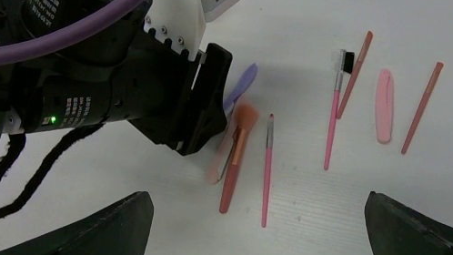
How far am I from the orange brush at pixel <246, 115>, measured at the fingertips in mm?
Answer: approx. 245 millimeters
